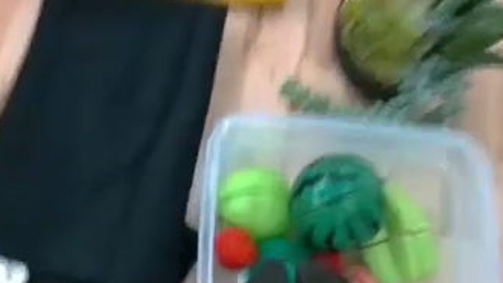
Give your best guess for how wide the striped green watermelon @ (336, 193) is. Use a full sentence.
The striped green watermelon @ (336, 193) is roughly 56 mm across.

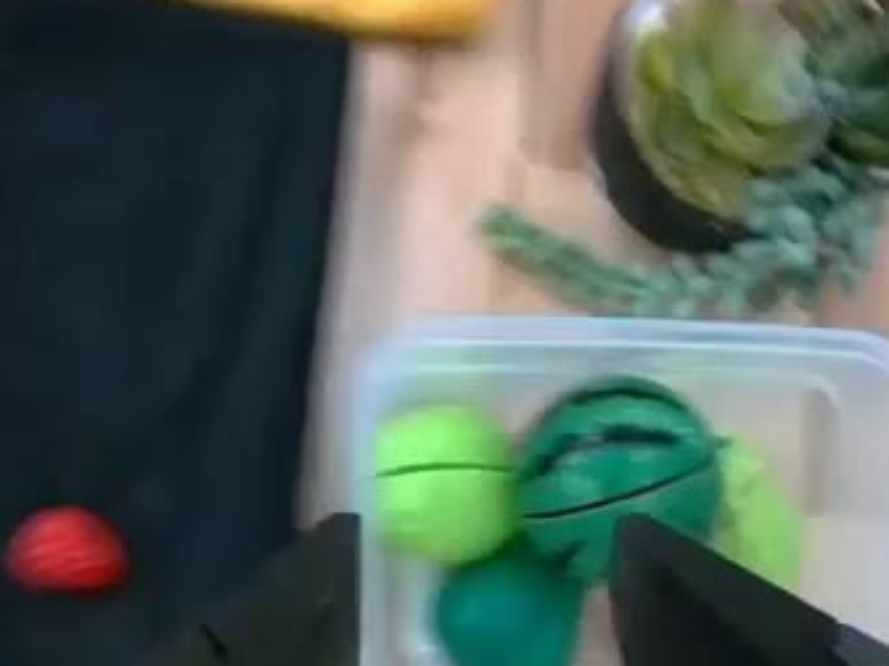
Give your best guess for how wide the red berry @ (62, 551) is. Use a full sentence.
The red berry @ (62, 551) is roughly 25 mm across.

